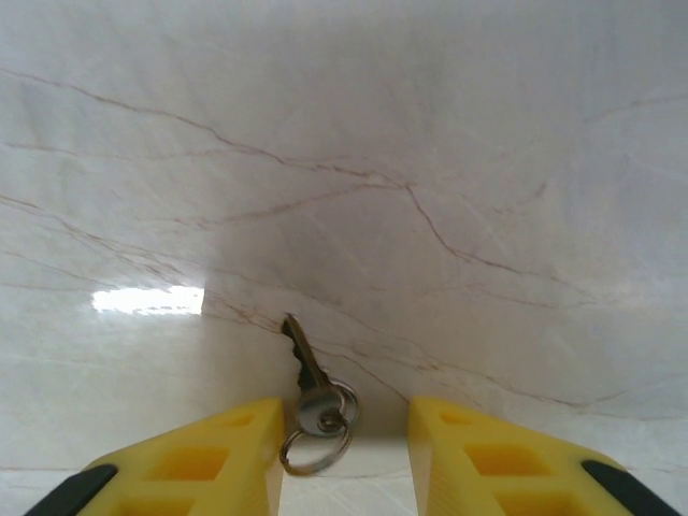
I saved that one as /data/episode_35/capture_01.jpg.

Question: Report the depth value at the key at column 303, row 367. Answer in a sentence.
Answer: The range from the camera to the key at column 303, row 367 is 8.9 centimetres.

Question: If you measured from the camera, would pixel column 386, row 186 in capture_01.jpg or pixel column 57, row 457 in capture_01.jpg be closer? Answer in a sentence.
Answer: Comparing pixel column 386, row 186 in capture_01.jpg and pixel column 57, row 457 in capture_01.jpg, the smaller distance from the camera belongs to pixel column 386, row 186 in capture_01.jpg.

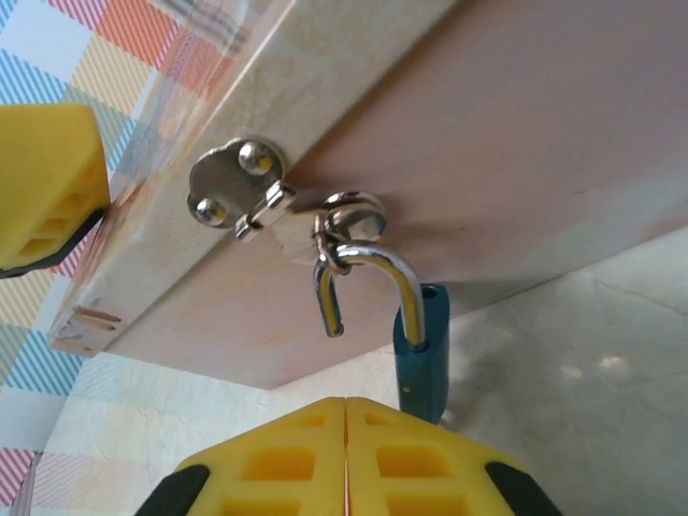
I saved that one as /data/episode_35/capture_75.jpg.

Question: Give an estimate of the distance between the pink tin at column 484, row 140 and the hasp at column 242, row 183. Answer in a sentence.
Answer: The real-world distance between the pink tin at column 484, row 140 and the hasp at column 242, row 183 is approximately 4.3 centimetres.

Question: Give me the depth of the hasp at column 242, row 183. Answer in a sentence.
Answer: The camera is separated from the hasp at column 242, row 183 by 7.6 centimetres.

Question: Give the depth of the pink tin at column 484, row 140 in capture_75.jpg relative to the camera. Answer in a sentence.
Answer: As far as I can tell, the pink tin at column 484, row 140 in capture_75.jpg is 7.2 centimetres from the camera.

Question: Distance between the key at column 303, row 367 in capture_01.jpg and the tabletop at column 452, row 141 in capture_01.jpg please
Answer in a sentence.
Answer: The distance of the key at column 303, row 367 in capture_01.jpg from the tabletop at column 452, row 141 in capture_01.jpg is about 5.3 centimetres.

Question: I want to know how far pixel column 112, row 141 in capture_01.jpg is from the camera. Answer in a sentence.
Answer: Pixel column 112, row 141 in capture_01.jpg sits 7.3 centimetres from the camera.

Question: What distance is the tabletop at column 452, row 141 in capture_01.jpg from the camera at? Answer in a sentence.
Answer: The range from the camera to the tabletop at column 452, row 141 in capture_01.jpg is 7.2 centimetres.

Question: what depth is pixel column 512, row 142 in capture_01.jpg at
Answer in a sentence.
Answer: Relative to the camera, pixel column 512, row 142 in capture_01.jpg sits at a depth of 7.2 centimetres.

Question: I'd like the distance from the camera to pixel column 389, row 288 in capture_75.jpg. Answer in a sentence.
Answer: The z-distance from the camera to pixel column 389, row 288 in capture_75.jpg is 11.1 centimetres.

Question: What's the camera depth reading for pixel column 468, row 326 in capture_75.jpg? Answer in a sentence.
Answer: The distance between the lens and pixel column 468, row 326 in capture_75.jpg is 11.8 centimetres.

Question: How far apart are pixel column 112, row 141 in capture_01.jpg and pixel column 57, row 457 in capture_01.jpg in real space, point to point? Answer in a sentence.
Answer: The direct distance between pixel column 112, row 141 in capture_01.jpg and pixel column 57, row 457 in capture_01.jpg works out to 7.8 centimetres.

